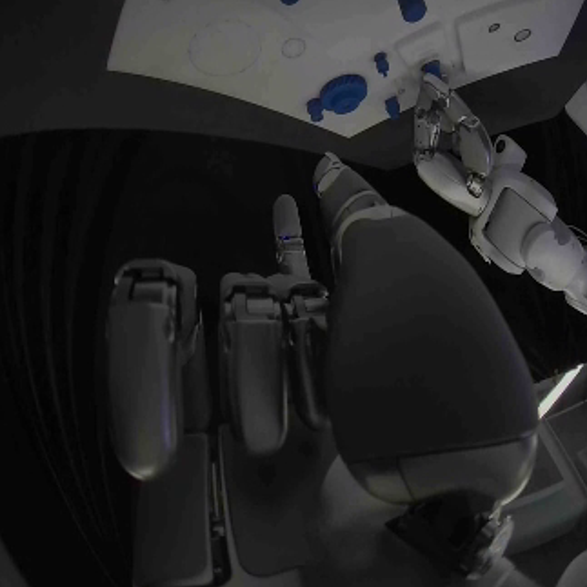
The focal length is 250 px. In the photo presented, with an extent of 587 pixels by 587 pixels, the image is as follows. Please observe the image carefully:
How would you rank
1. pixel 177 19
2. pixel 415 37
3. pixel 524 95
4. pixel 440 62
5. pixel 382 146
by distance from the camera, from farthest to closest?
pixel 382 146, pixel 524 95, pixel 440 62, pixel 415 37, pixel 177 19

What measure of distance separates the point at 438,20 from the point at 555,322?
127.5 cm

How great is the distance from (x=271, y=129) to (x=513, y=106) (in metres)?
0.517

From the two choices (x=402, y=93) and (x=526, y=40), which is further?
(x=402, y=93)

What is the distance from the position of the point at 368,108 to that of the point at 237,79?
21.5 cm

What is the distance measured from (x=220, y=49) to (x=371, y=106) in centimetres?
24.6

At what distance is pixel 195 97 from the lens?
0.217 m

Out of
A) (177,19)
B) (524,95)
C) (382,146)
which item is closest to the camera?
(177,19)

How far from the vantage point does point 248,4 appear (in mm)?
123

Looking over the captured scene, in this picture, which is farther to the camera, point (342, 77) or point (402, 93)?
point (402, 93)

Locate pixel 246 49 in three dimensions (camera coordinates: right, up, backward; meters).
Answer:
(-0.050, 0.166, -0.168)

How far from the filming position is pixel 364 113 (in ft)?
1.089

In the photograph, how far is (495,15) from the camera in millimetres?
109

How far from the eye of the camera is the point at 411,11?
8.9cm

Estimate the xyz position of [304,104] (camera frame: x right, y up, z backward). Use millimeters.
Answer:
(7, 194, -275)

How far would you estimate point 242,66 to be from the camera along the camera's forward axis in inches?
7.38

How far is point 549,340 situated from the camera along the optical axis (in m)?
0.726

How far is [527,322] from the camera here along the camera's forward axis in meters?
0.768

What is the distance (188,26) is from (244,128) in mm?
188

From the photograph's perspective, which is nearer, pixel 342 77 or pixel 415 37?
pixel 415 37

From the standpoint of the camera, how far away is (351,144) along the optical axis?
47.7cm

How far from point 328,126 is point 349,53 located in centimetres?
17.0

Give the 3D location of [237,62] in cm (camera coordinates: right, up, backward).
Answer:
(-6.0, 16.5, -18.1)
